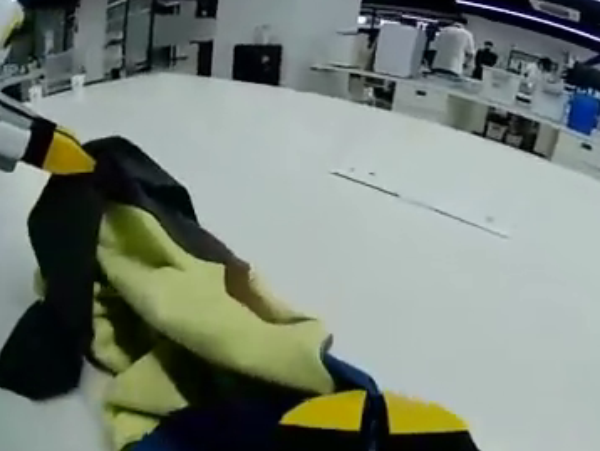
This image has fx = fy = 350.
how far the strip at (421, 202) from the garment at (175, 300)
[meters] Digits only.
0.392
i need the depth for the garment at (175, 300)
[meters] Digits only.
0.202
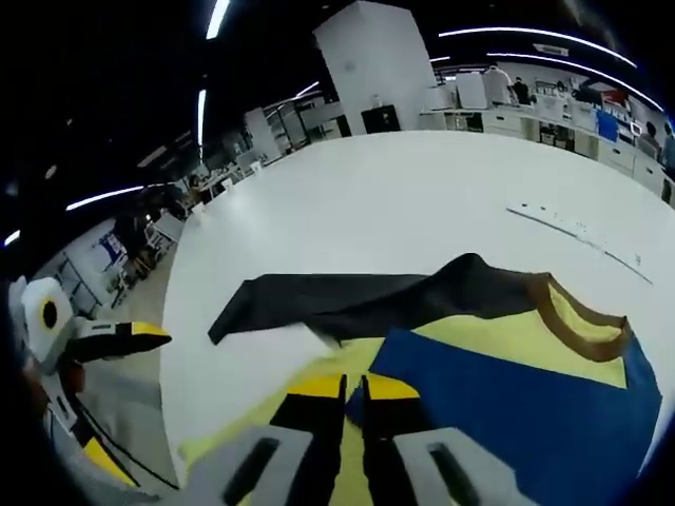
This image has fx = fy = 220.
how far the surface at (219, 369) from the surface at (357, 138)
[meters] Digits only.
1.284
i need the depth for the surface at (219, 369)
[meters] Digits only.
0.213
